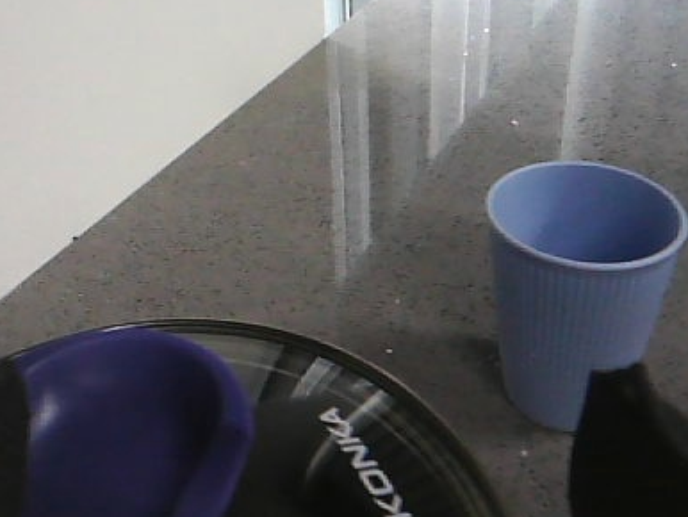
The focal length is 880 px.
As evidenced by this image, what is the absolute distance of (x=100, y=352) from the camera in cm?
18.7

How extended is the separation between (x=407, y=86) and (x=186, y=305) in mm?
315

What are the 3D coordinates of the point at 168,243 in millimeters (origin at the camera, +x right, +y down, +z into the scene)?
(-112, -10, 557)

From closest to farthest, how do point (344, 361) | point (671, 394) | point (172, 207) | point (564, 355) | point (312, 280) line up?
point (344, 361) < point (564, 355) < point (671, 394) < point (312, 280) < point (172, 207)

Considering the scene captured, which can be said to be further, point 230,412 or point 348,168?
point 348,168

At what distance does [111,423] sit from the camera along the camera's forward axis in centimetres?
17.8

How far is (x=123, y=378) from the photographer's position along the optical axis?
7.26 inches

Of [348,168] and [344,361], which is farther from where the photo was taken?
[348,168]

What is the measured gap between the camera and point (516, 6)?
868 millimetres

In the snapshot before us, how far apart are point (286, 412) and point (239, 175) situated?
0.411 metres

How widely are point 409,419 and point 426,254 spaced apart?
1.062 ft

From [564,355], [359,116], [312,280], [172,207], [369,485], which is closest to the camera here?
[369,485]

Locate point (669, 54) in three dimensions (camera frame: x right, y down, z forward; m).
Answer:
(0.281, -0.177, 0.764)

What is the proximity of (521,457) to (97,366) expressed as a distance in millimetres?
276

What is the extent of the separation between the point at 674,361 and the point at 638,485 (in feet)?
1.292

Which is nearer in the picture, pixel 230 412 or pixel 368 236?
pixel 230 412

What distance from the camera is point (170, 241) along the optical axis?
1.835 feet

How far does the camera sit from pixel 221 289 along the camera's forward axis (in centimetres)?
52.1

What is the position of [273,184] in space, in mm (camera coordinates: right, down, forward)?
(-49, -52, 612)

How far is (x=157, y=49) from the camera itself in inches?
23.04

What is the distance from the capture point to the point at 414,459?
0.218 meters

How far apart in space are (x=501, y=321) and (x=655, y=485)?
1.052 feet

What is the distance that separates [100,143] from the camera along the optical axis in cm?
56.1
